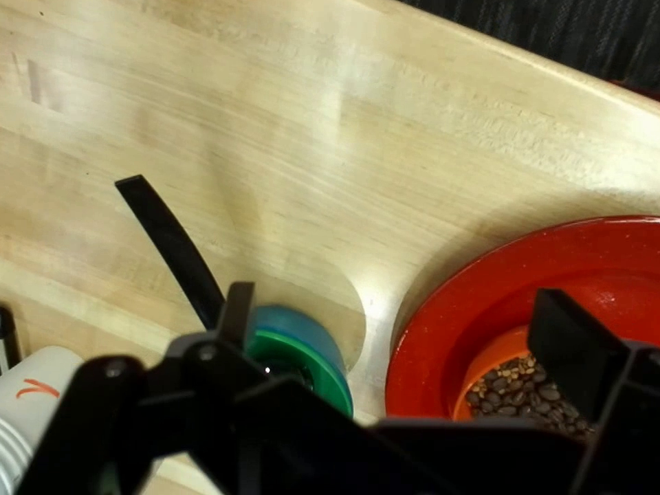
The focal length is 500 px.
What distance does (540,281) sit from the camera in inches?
12.19

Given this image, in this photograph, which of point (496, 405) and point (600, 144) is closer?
point (600, 144)

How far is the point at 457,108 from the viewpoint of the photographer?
0.941 ft

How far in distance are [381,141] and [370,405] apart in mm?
198

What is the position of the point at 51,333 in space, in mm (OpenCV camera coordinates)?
(-230, 71, 405)

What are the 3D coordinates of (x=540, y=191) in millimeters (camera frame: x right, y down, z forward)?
(121, -32, 299)

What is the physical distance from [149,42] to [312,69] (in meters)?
0.101

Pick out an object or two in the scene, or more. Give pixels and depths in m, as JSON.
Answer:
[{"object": "black-handled utensil", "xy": [170, 248], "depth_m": 0.259}]

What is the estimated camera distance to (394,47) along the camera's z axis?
10.98 inches

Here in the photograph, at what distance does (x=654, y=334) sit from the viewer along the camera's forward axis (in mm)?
320

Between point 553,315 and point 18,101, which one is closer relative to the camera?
point 553,315

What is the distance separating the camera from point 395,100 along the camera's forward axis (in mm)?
290

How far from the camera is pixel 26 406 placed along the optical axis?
34.7 centimetres

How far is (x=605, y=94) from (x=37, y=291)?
1.348 feet

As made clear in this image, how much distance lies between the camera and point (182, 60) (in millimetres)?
300

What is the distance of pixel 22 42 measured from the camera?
311mm

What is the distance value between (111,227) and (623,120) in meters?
0.327

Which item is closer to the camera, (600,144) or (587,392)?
(587,392)
